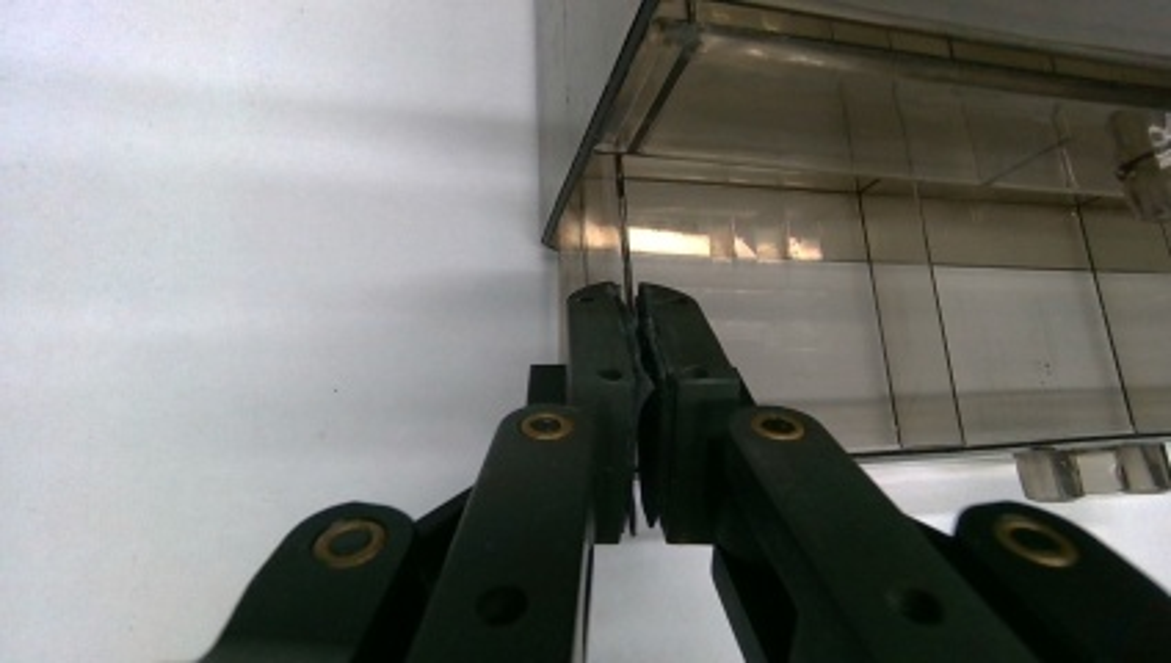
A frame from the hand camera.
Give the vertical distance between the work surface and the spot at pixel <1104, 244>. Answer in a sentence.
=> It's 0.0 cm up.
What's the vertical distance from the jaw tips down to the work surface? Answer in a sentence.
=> I'd estimate 1.6 cm.
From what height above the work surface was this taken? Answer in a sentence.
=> The camera is at 12.2 cm.
